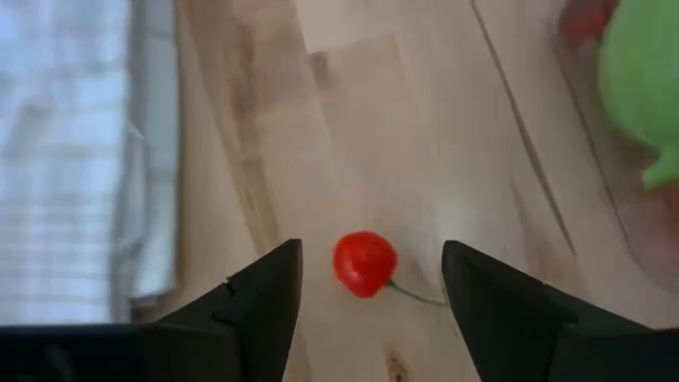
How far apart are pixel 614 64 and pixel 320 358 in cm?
15.9

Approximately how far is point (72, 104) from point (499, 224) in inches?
7.83

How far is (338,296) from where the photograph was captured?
0.485ft

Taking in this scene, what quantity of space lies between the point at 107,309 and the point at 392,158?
0.134 metres

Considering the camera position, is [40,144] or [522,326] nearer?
[522,326]

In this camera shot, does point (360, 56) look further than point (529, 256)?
Yes

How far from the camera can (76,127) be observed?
153 mm

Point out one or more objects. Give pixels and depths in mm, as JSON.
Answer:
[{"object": "small red cherry", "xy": [364, 263], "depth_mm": 129}]

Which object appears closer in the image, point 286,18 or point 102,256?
point 102,256

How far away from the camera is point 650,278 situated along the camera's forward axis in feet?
0.444

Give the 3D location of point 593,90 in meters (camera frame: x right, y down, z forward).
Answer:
(0.114, -0.047, 0.154)

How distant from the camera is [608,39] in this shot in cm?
12.8

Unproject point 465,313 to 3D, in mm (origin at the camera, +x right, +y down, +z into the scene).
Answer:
(32, 31, 90)

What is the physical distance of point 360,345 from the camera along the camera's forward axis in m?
0.143

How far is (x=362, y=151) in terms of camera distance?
0.526 ft

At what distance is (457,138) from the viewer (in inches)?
6.16

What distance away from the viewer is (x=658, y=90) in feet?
0.371

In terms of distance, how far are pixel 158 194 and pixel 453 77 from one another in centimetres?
14.6
